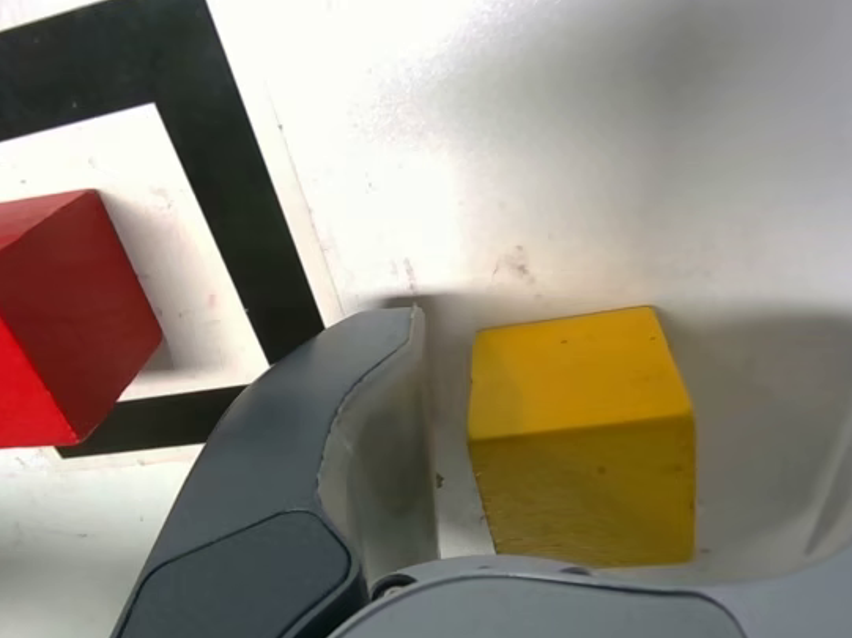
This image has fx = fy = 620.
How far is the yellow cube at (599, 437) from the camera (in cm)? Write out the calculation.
Actual size ≈ 4.0 cm
Endpoints: (468, 437), (695, 437)
Size in the image = 695 - 468 = 227 px
Distance from the camera = focal length * actual size / size in the image = 620 * 4.0 / 227 = 10.9 cm
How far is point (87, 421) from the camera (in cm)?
12.8
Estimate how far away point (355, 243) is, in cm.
13.6
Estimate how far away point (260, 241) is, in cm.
13.8
